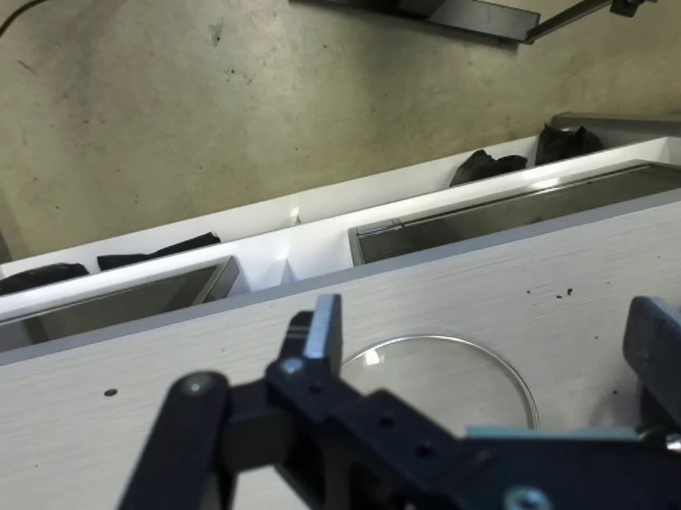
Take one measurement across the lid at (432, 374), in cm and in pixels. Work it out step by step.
True size ≈ 19.5 cm
Opposite edges: (371, 347), (538, 421)
Size in the image = √((538 - 371)² + (421 - 347)²) = 183 px
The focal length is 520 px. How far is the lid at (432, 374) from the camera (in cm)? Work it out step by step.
Depth = focal length × true size / size in the image = 520 × 19.5 / 183 = 55.4 cm
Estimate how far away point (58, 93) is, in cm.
132.0
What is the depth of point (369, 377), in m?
0.519
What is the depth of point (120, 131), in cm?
135.8
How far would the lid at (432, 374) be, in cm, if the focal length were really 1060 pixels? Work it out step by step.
Depth = focal length × true size / size in the image = 1060 × 19.5 / 183 = 113.0 cm
